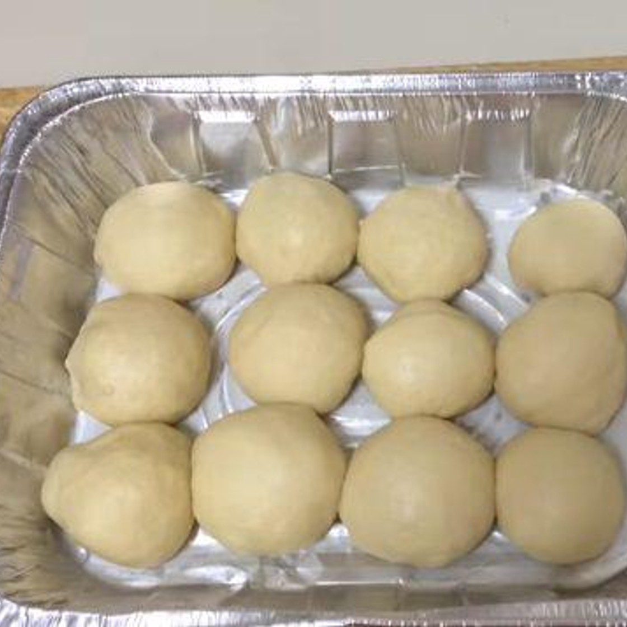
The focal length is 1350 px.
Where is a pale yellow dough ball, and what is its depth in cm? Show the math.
Position in the image: (267, 478)
Edge pixels: (201, 524), (332, 434)
Apparent size = √((332 - 201)² + (524 - 434)²) = 159 px
Real size ≈ 6.9 cm
Distance = focal length · real size / apparent size = 1350 · 6.9 / 159 = 58.6 cm
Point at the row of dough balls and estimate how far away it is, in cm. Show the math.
Position in the image: (310, 486)
Edge pixels: (46, 486), (621, 495)
Apparent size = √((621 - 46)² + (495 - 486)²) = 575 px
Real size ≈ 25.0 cm
Distance = focal length · real size / apparent size = 1350 · 25.0 / 575 = 58.7 cm
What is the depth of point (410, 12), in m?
0.720
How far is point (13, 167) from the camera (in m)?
0.631
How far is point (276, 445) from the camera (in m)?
0.590
